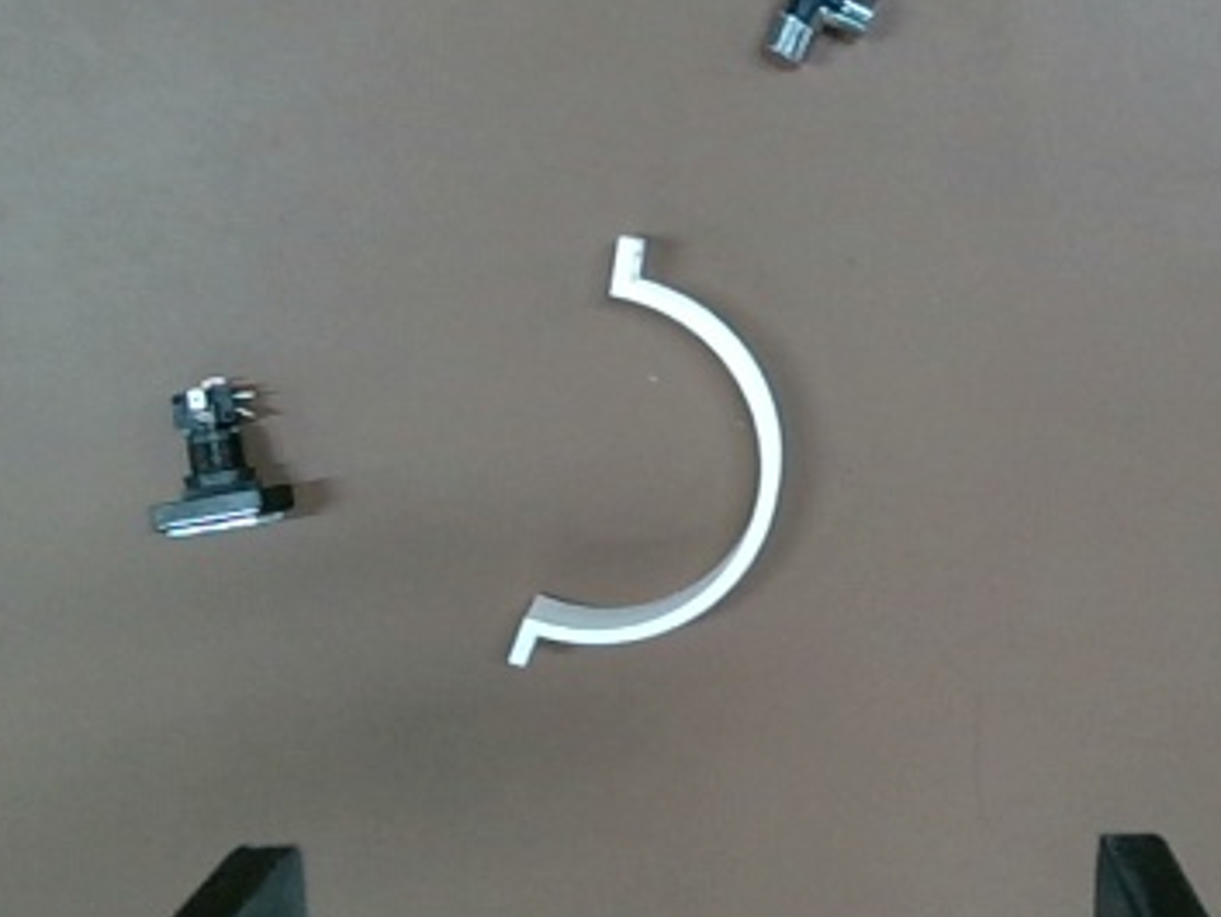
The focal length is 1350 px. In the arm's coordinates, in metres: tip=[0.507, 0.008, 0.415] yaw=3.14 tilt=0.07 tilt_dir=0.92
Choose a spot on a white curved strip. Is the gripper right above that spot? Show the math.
White curved strip: pixel (555, 624)
Where the gripper would land: (812, 364)
Error right in the image ≈ -0.115 m
Error up in the image ≈ -0.111 m
Image right, in the arm's axes = (cos(yaw), sin(yaw)) = (cos(3.14), sin(3.14)) = (-1.000, 0.002)
Image up, in the arm's axes = (-sin(yaw), cos(yaw)) = (-0.002, -1.000)
Move = error right * image right + error up * image up = -0.115 * (-1.000, 0.002) + (-0.111) * (-0.002, -1.000) = (0.115, 0.111) m
New position = tip + move = (0.507, 0.008) + (0.115, 0.111) = (0.622, 0.119) m
Distance to move = sqrt(0.115^2 + 0.111^2) = 0.160 m
Lined up (within 0.02 m)? 0.160 >= 0.02, so no
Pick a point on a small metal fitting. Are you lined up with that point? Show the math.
Small metal fitting: pixel (824, 1)
Where the gripper would land: (812, 364)
Error right in the image ≈ 0.008 m
Error up in the image ≈ 0.151 m
Image right, in the arm's axes = (cos(yaw), sin(yaw)) = (cos(3.14), sin(3.14)) = (-1.000, 0.002)
Image up, in the arm's axes = (-sin(yaw), cos(yaw)) = (-0.002, -1.000)
Move = error right * image right + error up * image up = 0.008 * (-1.000, 0.002) + 0.151 * (-0.002, -1.000) = (-0.008, -0.151) m
New position = tip + move = (0.507, 0.008) + (-0.008, -0.151) = (0.499, -0.143) m
Distance to move = sqrt((-0.008)^2 + (-0.151)^2) = 0.151 m
Lined up (within 0.02 m)? 0.151 >= 0.02, so no
